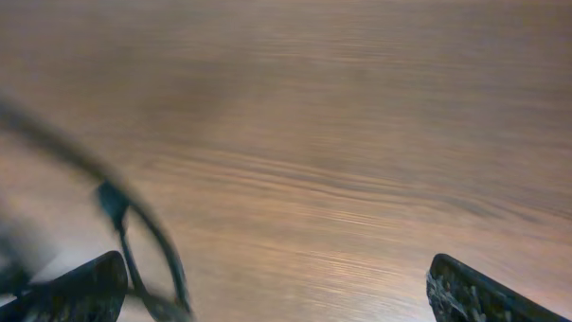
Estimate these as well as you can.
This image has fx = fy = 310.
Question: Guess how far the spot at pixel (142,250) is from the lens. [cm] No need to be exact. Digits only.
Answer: 37

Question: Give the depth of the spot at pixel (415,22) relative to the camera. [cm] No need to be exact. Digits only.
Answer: 41

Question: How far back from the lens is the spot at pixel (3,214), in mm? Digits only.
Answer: 402

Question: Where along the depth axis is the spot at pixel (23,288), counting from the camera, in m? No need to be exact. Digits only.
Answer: 0.37

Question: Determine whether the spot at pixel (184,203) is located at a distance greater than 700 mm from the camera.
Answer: no

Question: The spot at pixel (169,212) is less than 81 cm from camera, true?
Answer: yes

